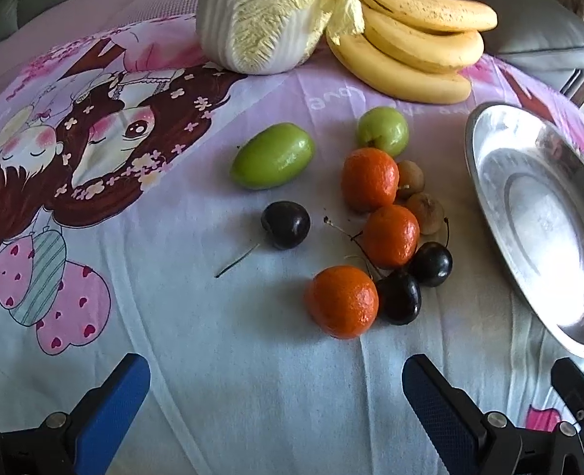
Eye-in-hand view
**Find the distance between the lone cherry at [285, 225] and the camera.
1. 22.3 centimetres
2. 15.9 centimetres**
2. 15.9 centimetres

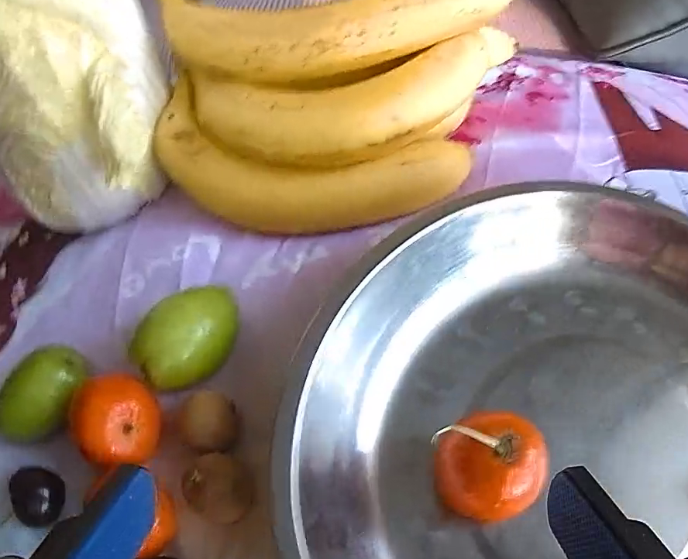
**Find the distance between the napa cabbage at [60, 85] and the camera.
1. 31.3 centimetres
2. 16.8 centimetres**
2. 16.8 centimetres

